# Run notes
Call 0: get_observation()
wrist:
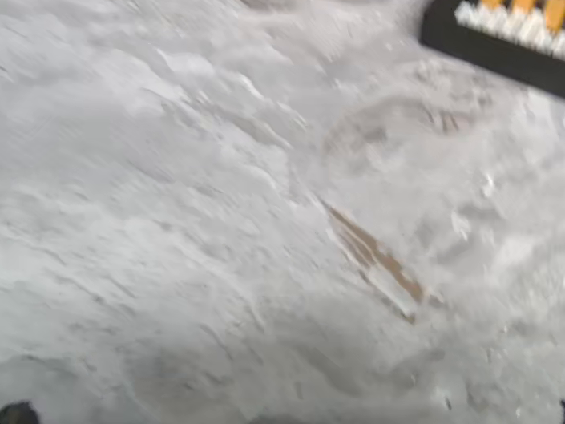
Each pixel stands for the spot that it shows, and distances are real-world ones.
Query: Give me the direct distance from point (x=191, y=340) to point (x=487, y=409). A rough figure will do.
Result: ~9 cm.
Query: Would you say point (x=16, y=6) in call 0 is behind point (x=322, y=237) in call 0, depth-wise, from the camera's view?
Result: Yes.
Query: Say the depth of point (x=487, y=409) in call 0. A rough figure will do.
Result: ~16 cm.
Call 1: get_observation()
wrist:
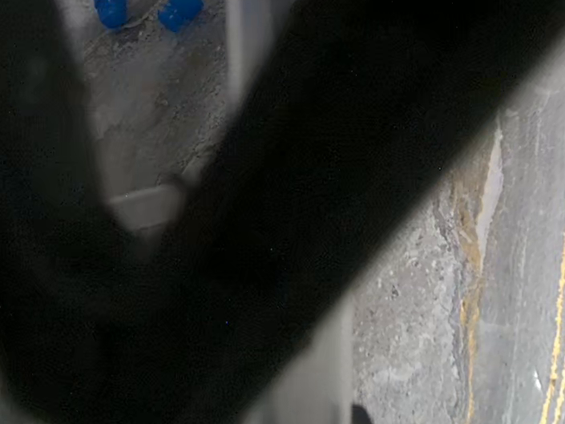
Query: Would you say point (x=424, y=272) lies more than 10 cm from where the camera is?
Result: Yes.
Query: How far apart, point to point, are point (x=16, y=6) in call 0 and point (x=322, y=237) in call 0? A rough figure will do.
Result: ~22 cm.
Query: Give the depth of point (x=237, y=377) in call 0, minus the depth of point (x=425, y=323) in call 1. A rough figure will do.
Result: -3 cm.
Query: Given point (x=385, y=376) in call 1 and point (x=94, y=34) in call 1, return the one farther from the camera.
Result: Point (x=94, y=34) in call 1.
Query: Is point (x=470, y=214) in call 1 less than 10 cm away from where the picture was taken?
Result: No.
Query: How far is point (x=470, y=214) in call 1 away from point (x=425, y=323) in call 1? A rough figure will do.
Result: ~4 cm.
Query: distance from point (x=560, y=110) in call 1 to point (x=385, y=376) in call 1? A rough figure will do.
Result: ~13 cm.
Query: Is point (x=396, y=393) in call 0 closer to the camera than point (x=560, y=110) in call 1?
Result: Yes.
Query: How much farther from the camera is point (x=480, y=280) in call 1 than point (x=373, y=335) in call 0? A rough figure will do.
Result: 3 cm.
